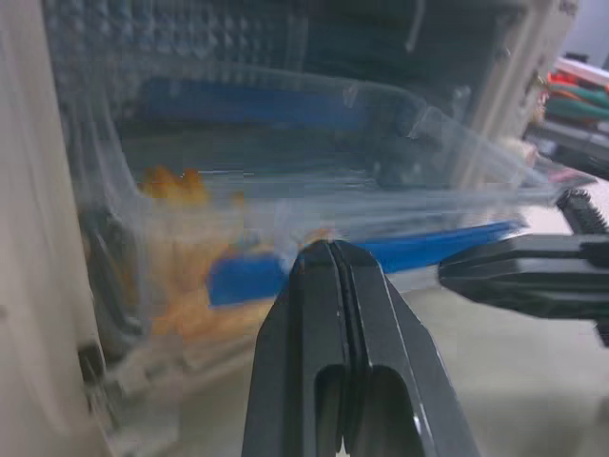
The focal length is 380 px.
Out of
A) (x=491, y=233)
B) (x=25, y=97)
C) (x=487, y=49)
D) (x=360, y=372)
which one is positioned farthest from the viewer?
(x=487, y=49)

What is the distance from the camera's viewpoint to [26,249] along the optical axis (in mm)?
102

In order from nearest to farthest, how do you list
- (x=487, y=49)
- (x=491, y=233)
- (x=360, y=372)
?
(x=360, y=372)
(x=491, y=233)
(x=487, y=49)

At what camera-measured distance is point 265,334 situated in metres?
0.067

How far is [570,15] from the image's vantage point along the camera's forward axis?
20.9 centimetres

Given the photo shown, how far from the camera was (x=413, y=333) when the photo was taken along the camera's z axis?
0.065 meters

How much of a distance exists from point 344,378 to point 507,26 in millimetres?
261

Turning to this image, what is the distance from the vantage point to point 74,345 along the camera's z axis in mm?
126

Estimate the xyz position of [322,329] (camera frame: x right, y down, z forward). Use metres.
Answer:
(0.003, 0.017, 0.064)

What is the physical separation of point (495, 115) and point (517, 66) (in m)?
0.032

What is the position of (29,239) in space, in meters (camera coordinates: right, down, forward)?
(-0.075, 0.003, 0.101)

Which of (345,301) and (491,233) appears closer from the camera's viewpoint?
(345,301)

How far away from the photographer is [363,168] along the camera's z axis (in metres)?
0.304

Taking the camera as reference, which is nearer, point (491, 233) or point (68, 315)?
point (68, 315)

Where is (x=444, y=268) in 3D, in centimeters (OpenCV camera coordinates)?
(5.5, 1.5, 14.8)

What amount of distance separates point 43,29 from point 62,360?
10.3 cm

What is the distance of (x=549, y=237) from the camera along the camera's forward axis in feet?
0.504

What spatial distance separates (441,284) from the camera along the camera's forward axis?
147mm

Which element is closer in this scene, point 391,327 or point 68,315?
point 391,327

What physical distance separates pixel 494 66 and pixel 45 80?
25.6 cm

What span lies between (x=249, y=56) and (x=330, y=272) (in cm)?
29.1

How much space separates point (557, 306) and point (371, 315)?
118 mm

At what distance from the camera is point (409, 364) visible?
0.060 m
